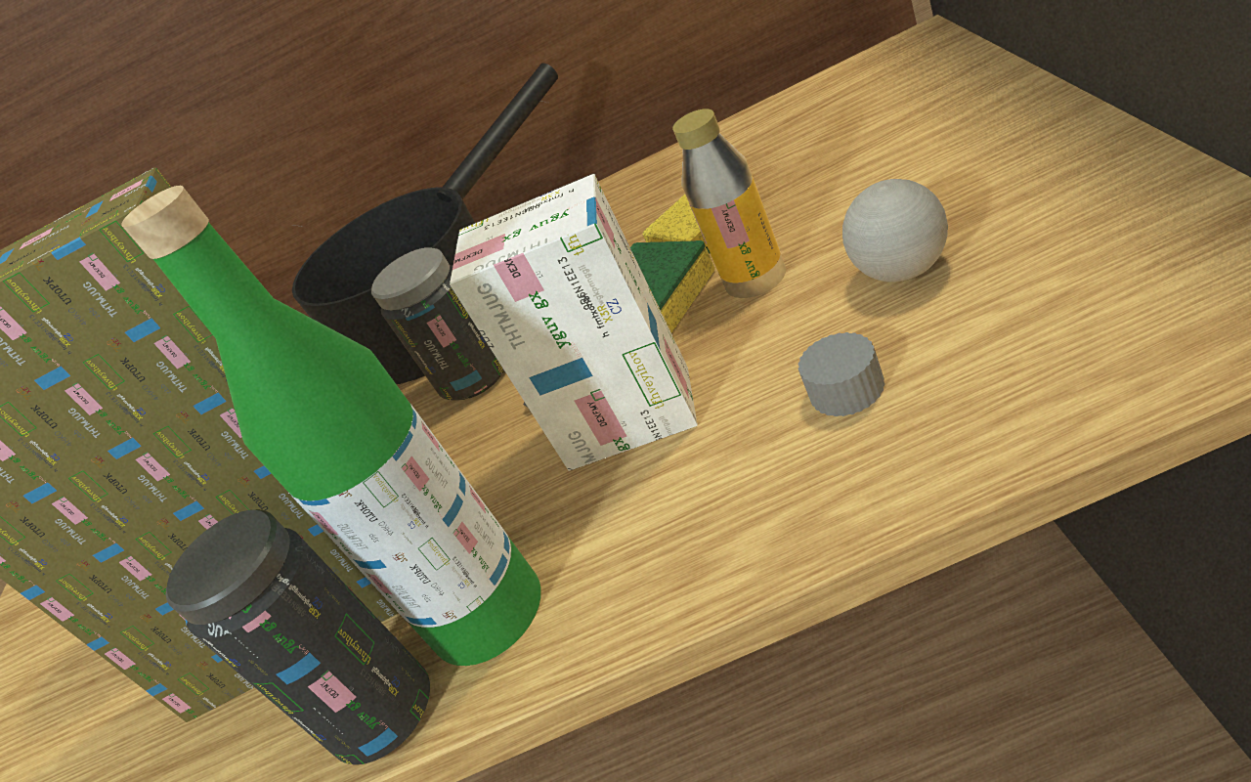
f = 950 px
Input: For this image, is the spot at (x=356, y=740) less than 60 cm away from the camera?
Output: Yes
Input: For this image, is the spot at (x=657, y=437) less than 35 cm away from the camera?
Output: No
Input: For this image, is the ball seen at (x=894, y=230) less than 30 cm away from the camera?
Output: No
Input: For this image, is the spot at (x=1143, y=3) less than 30 cm away from the camera?
Output: No
Input: For this image, is the cap seen at (x=841, y=373) less than 100 cm away from the camera?
Output: Yes
Input: For this image, is the box seen at (x=575, y=324) less than 110 cm away from the camera?
Output: Yes
